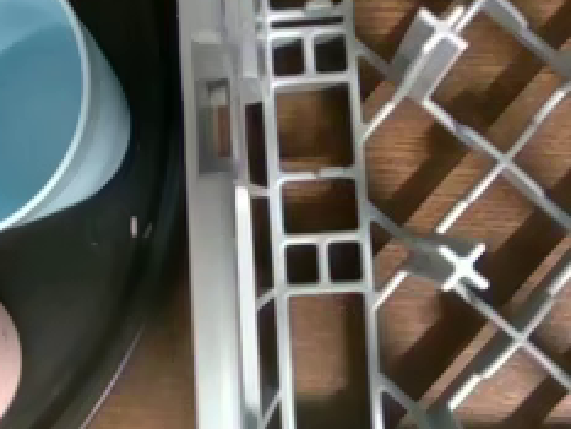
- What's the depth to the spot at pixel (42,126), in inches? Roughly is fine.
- It's 11 inches away.
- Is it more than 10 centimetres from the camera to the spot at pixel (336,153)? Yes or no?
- Yes.
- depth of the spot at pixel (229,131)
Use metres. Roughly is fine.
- Depth: 0.19 metres.
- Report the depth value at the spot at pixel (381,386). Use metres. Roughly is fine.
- 0.26 metres, roughly.
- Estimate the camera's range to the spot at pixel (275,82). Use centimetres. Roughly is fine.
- 26 centimetres from the camera.
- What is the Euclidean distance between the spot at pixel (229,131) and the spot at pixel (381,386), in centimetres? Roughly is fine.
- My estimate is 11 centimetres.
